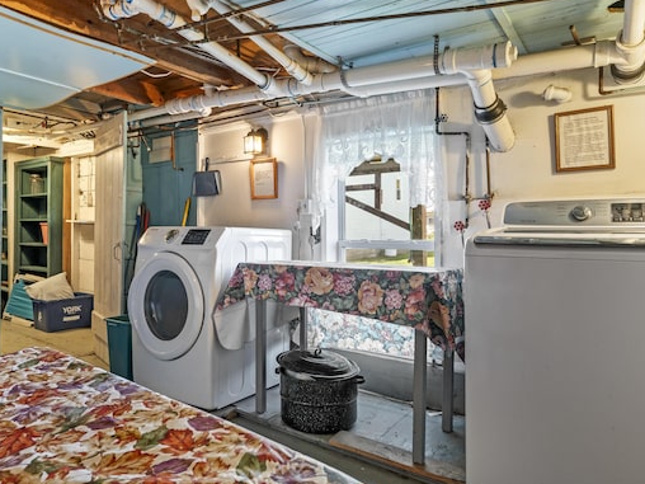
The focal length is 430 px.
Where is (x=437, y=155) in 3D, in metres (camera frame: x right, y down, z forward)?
(0.70, -0.53, 2.74)

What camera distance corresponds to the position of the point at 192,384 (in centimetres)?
269

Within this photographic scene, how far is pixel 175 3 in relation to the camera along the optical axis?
2.14 m

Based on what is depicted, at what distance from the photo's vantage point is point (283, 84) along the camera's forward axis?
265 cm

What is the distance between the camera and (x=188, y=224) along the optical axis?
3883mm

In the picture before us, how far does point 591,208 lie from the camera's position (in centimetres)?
197

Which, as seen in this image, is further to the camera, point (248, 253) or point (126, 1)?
point (248, 253)

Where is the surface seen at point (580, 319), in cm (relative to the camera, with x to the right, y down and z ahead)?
(92, 28, 164)

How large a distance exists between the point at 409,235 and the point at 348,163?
654 mm

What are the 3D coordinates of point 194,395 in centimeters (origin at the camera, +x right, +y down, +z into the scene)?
(-80, 96, 268)

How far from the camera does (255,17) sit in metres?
2.00

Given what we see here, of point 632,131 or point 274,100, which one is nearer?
point 632,131

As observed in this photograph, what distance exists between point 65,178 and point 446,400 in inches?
196

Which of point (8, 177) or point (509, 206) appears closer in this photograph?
point (509, 206)

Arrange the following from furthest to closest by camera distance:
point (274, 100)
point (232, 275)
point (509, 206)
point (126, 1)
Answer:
point (274, 100) > point (232, 275) > point (509, 206) > point (126, 1)

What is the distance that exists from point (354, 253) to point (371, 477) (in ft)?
5.13

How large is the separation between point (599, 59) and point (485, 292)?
1.30 m

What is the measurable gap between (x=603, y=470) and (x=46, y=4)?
293 centimetres

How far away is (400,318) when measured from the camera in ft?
6.75

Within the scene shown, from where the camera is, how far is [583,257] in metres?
1.63

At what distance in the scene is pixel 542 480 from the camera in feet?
5.59

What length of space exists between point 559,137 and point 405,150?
840 mm

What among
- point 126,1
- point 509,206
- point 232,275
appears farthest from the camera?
point 232,275
